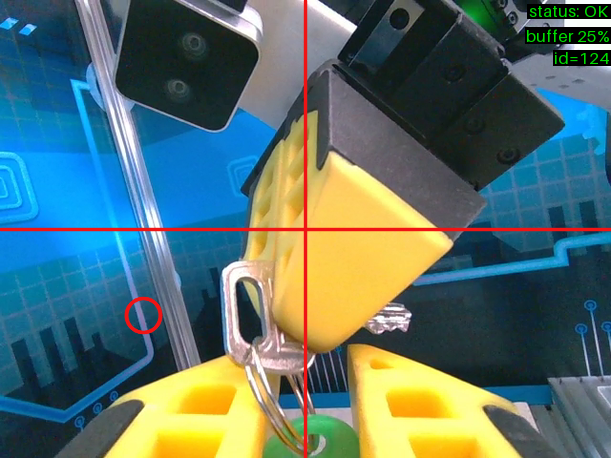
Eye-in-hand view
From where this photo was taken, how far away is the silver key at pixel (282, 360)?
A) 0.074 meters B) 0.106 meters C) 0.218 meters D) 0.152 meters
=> A
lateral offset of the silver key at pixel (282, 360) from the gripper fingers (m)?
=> 0.006 meters left.
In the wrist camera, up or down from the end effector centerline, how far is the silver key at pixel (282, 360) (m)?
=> 0.015 meters up.
